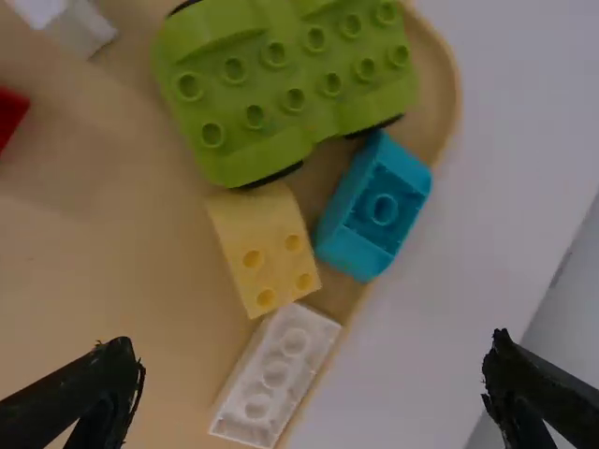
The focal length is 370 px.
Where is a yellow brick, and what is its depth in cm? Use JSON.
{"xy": [258, 222], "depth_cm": 13.7}
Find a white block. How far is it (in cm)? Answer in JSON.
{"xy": [271, 378], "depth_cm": 15.7}
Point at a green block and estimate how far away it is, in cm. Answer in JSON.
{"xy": [263, 79], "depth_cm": 12.7}
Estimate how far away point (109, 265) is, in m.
0.137
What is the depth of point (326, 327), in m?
0.162
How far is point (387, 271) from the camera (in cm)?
18.8
